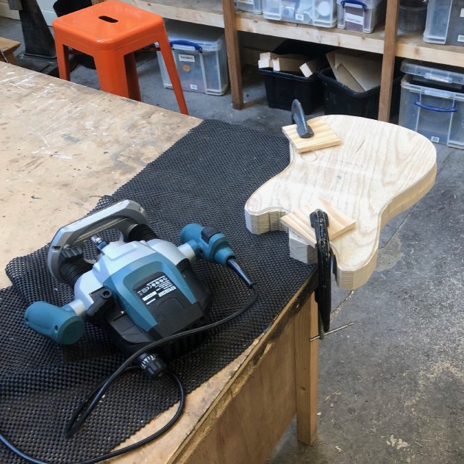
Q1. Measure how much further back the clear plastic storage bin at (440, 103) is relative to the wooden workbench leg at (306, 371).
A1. It's 1.25 m deeper.

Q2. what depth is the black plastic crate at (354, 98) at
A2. Roughly 4.10 m.

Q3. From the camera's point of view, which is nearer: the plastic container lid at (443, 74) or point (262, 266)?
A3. Point (262, 266) is the nearer one.

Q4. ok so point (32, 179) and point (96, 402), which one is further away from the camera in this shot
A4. point (32, 179)

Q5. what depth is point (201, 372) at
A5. I'd estimate 2.11 m.

